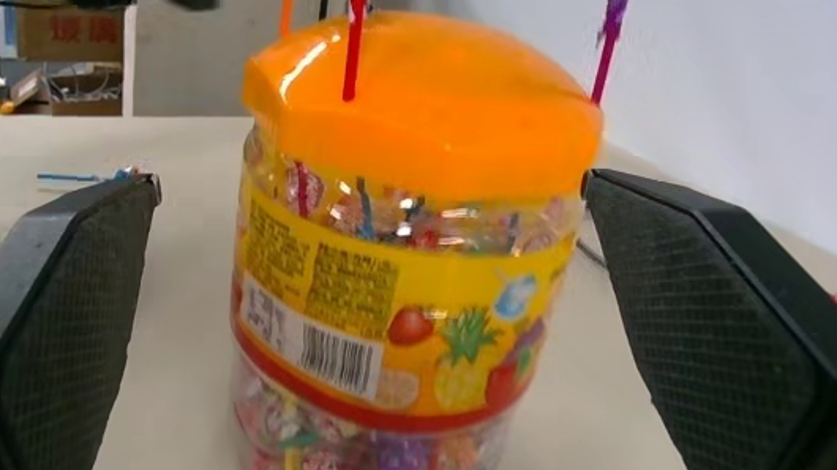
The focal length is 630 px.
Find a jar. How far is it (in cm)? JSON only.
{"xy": [409, 215], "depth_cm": 19.9}
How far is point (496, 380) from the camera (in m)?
0.226
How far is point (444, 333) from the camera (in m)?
0.211
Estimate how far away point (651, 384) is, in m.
0.083
